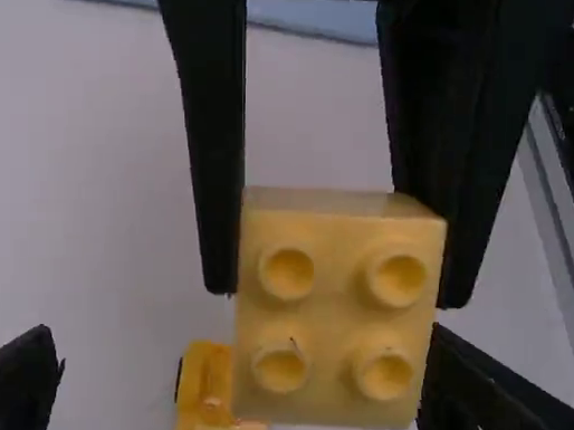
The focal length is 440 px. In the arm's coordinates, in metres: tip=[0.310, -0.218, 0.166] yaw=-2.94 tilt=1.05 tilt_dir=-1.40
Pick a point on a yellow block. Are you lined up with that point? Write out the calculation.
Yellow block: at (335, 307)
Going straight down, the gripper lands at: (236, 347)
Gap right in the image ≈ 0.014 m
Gap up in the image ≈ -0.003 m
Image right, in the arm's axes = (cos(yaw), sin(yaw)) = (cos(-2.94), sin(-2.94)) = (-0.980, -0.200)
Image up, in the arm's axes = (-sin(yaw), cos(yaw)) = (0.200, -0.980)
Move = gap right × image right + gap up × image up = 0.014 × (-0.980, -0.200) + (-0.003) × (0.200, -0.980) = (-0.014, 0.000) m
Target = tip + move = (0.310, -0.218) + (-0.014, 0.000) = (0.296, -0.218) m
Distance to move = √((-0.014)² + 0.000²) = 0.014 m
Lined up (within 0.02 m)? 0.014 < 0.02, so yes
